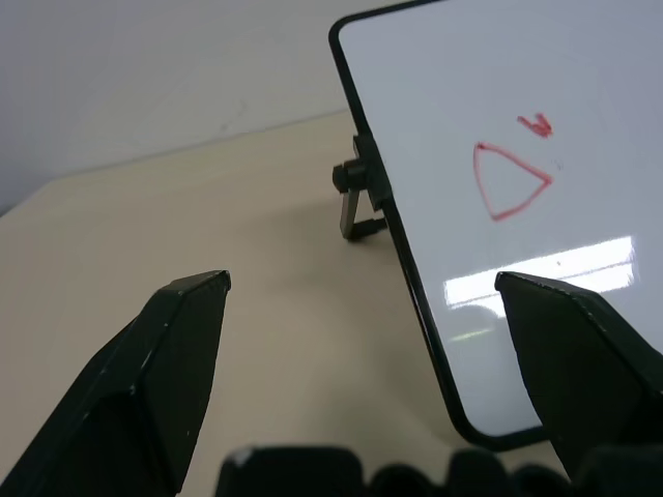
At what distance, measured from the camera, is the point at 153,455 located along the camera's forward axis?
0.212ft

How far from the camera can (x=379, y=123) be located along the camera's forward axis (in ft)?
0.57

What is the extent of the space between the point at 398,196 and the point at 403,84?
55 millimetres

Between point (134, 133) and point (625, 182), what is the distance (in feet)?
1.67

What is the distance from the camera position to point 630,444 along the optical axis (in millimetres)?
63

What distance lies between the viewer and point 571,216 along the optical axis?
153mm

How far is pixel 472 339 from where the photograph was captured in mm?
140

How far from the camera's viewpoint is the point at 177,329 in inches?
2.78

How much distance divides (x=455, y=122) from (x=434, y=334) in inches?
3.51

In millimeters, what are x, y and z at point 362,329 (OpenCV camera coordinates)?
(15, 38, 197)

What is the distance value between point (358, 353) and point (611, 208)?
11.6 centimetres

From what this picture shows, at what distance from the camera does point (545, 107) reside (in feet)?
0.56

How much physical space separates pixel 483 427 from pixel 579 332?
71mm

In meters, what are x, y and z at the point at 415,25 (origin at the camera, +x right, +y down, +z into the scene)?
(0.040, -0.105, 0.190)

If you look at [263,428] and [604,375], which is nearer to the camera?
[604,375]

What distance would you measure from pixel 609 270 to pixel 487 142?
2.61 inches

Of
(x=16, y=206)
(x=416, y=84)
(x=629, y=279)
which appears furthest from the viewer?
(x=16, y=206)

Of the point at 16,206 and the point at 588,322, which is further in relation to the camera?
the point at 16,206

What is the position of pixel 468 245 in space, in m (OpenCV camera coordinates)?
(0.051, -0.002, 0.152)

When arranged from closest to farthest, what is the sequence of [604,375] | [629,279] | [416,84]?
[604,375], [629,279], [416,84]

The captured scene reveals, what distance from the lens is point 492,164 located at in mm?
163

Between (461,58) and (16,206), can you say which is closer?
(461,58)

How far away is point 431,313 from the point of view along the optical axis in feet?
0.47
